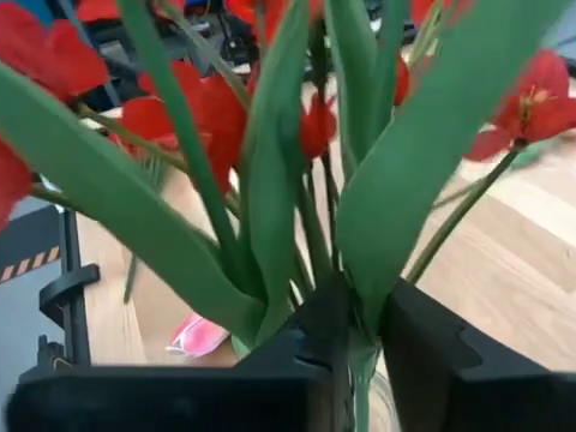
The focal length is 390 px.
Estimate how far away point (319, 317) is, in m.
0.075
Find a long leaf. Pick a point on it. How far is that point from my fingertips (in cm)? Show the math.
Where the fingertips would meet: pixel (366, 284), depth: about 10.9 cm
Long leaf: pixel (403, 173), depth: about 8.1 cm
Forward = object depth - fingertip depth = 8.1 - 10.9 = -2.8 cm
Right of the fingertips: about 0.5 cm
Down from the fingertips: about -2.8 cm
Distance = sqrt(forward^2 + right^2 + down^2) = sqrt((-2.8)^2 + 0.5^2 + (-2.8)^2) = 4.0 cm
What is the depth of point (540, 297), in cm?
32.3
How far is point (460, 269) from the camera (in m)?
0.357
